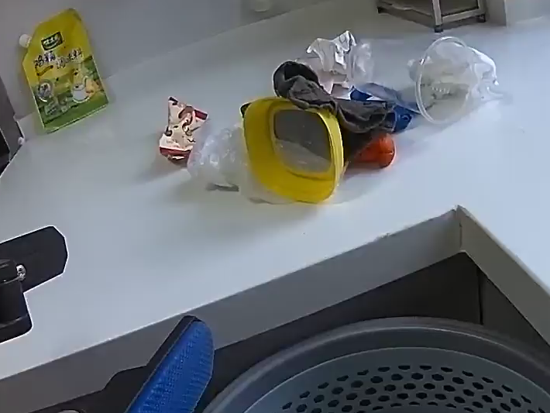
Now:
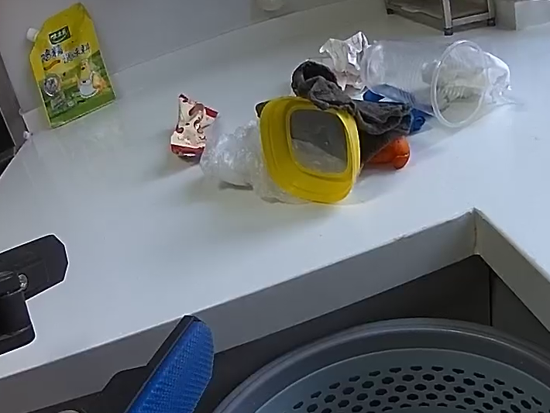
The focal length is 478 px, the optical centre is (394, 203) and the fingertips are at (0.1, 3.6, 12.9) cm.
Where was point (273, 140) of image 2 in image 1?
[257, 141]
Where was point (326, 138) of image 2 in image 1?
[310, 137]
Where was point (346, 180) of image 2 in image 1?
[330, 180]
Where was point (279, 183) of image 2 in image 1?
[263, 183]
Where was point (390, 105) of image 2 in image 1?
[375, 104]
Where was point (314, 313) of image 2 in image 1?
[302, 312]
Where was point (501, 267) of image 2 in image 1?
[487, 265]
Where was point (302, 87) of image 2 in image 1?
[283, 87]
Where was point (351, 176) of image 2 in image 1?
[335, 175]
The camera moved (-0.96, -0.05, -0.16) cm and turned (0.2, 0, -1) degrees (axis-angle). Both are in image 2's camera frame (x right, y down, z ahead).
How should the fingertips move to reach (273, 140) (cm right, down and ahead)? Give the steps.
Match in image 1: (257, 141)
Lens distortion: small
With the camera's turn undone = (257, 141) rotated by (-0.2, 0, 1) degrees = (258, 140)
Shift in x = 258 - 273 = -15 px
Pixels from centre = 258 - 394 = -136 px
Depth = (focal length · move right - pixels from centre · move ahead) / shift = (478 · (-0.96) - (-136) · (-0.16)) / (-15) = (-458.88 - 21.76) / (-15) = -480.64 / (-15) = 32.0 cm
Right of the camera ≈ -8.3 cm
Down from the camera ≈ -4.3 cm
From the fingertips = (right, down, depth) - fingertips = (-8.3, -4.3, 32.0) - (0.1, 3.6, 12.9) = (-8.4, -7.9, 19.1) cm
Between the fingers? no
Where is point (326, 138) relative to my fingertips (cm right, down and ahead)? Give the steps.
Match in image 1: (310, 137)
Lens distortion: small
With the camera's turn undone = (310, 137) rotated by (-0.2, 0, 1) degrees = (311, 137)
Shift in x = 311 - 326 = -15 px
Pixels from centre = 311 - 394 = -83 px
Depth = (focal length · move right - pixels from centre · move ahead) / shift = (478 · (-0.96) - (-83) · (-0.16)) / (-15) = (-458.88 - 13.28) / (-15) = -472.16 / (-15) = 31.5 cm
Right of the camera = (x - centre x) · depth / focal length = (326 - 394) · 31.5 / 478 = -4.5 cm
Down from the camera = (y - centre y) · depth / focal length = (138 - 203) · 31.5 / 478 = -4.3 cm
From the fingertips = (right, down, depth) - fingertips = (-4.5, -4.3, 31.5) - (0.1, 3.6, 12.9) = (-4.6, -7.9, 18.6) cm
Between the fingers? no
